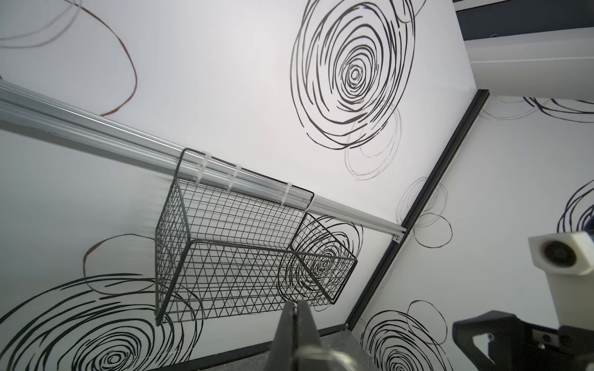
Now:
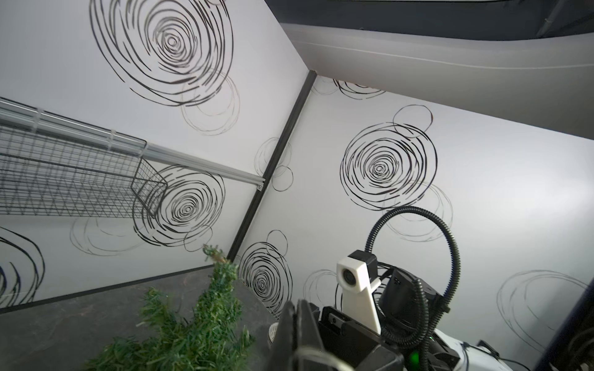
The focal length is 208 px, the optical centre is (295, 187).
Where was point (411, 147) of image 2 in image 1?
out of view
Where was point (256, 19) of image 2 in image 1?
[440, 33]
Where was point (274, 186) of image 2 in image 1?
[418, 239]
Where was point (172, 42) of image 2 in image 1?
[355, 74]
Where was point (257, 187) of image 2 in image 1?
[393, 238]
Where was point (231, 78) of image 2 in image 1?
[399, 110]
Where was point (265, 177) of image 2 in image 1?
[406, 227]
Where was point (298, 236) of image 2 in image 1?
hidden
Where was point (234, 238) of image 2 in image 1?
[359, 297]
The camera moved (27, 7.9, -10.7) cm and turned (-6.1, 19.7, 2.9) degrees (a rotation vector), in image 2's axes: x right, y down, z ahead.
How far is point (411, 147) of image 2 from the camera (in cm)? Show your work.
Same point in image 1: out of view, so can't triangulate
Depth by eye ≈ 72.7 cm
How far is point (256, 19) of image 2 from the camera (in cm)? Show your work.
Same point in image 1: (440, 33)
Lens distortion: small, but non-square pixels can throw off triangulation
Depth by eye ≈ 65.3 cm
